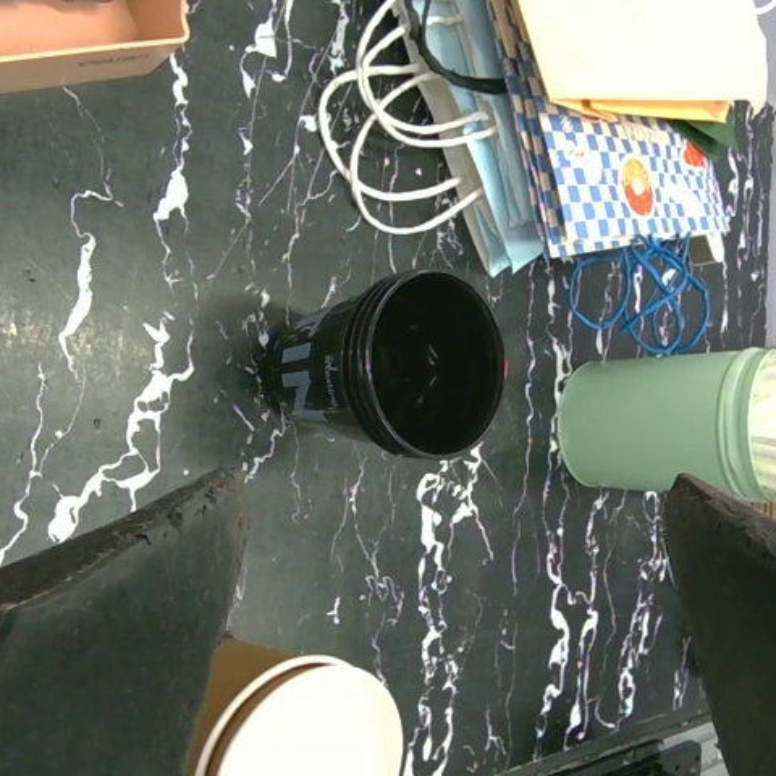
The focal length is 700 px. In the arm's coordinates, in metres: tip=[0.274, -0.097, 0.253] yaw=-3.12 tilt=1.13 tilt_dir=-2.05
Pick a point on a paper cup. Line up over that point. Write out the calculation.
Paper cup: at (298, 712)
Where the gripper would land: (82, 447)
Error right in the picture ≈ 0.048 m
Error up in the picture ≈ -0.102 m
Picture right, in the arm's axes = (cos(yaw), sin(yaw)) = (cos(-3.12), sin(-3.12)) = (-1.000, -0.022)
Picture up, in the arm's axes = (-sin(yaw), cos(yaw)) = (0.022, -1.000)
Move = error right * picture right + error up * picture up = 0.048 * (-1.000, -0.022) + (-0.102) * (0.022, -1.000) = (-0.050, 0.101) m
Goal = tip + move = (0.274, -0.097) + (-0.050, 0.101) = (0.224, 0.004) m
Length of the move = sqrt((-0.050)^2 + 0.101^2) = 0.113 m
Lined up before the move (within 0.02 m)? 0.113 >= 0.02, so no
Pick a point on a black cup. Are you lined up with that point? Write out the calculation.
Black cup: at (403, 367)
Where the gripper would land: (82, 447)
Error right in the picture ≈ 0.148 m
Error up in the picture ≈ 0.044 m
Picture right, in the arm's axes = (cos(yaw), sin(yaw)) = (cos(-3.12), sin(-3.12)) = (-1.000, -0.022)
Picture up, in the arm's axes = (-sin(yaw), cos(yaw)) = (0.022, -1.000)
Move = error right * picture right + error up * picture up = 0.148 * (-1.000, -0.022) + 0.044 * (0.022, -1.000) = (-0.147, -0.047) m
Goal = tip + move = (0.274, -0.097) + (-0.147, -0.047) = (0.127, -0.144) m
Length of the move = sqrt((-0.147)^2 + (-0.047)^2) = 0.154 m
Lined up (within 0.02 m)? 0.154 >= 0.02, so no
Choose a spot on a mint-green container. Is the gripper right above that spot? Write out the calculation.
Mint-green container: at (650, 411)
Where the gripper would land: (82, 447)
Error right in the picture ≈ 0.347 m
Error up in the picture ≈ 0.023 m
Picture right, in the arm's axes = (cos(yaw), sin(yaw)) = (cos(-3.12), sin(-3.12)) = (-1.000, -0.022)
Picture up, in the arm's axes = (-sin(yaw), cos(yaw)) = (0.022, -1.000)
Move = error right * picture right + error up * picture up = 0.347 * (-1.000, -0.022) + 0.023 * (0.022, -1.000) = (-0.346, -0.031) m
Goal = tip + move = (0.274, -0.097) + (-0.346, -0.031) = (-0.072, -0.128) m
Length of the move = sqrt((-0.346)^2 + (-0.031)^2) = 0.347 m
Lined up (within 0.02 m)? 0.347 >= 0.02, so no
